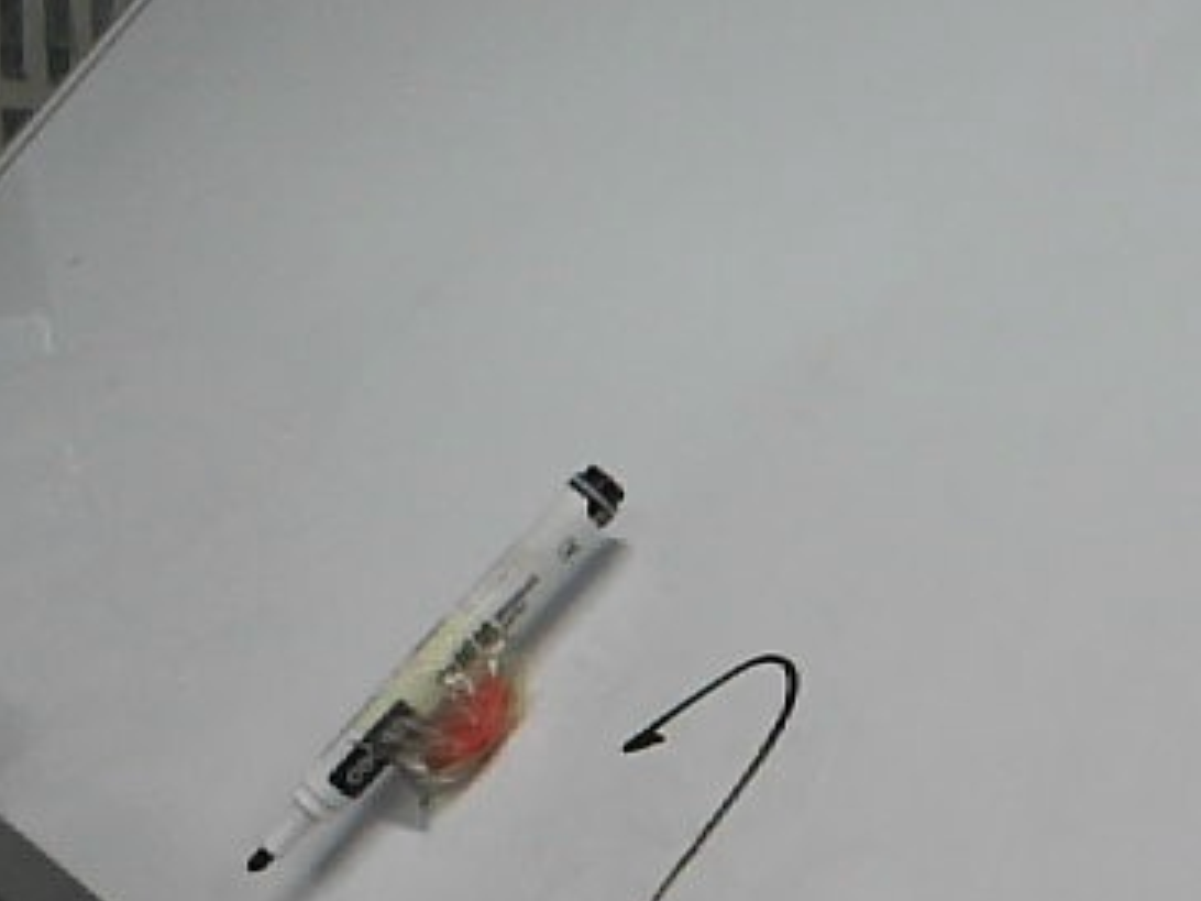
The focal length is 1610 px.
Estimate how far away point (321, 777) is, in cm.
41.9
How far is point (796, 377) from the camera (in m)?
0.446
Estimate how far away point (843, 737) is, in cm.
36.9
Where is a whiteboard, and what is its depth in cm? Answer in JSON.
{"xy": [1189, 338], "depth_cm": 37.8}
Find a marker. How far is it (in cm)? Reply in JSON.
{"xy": [522, 579], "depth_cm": 42.4}
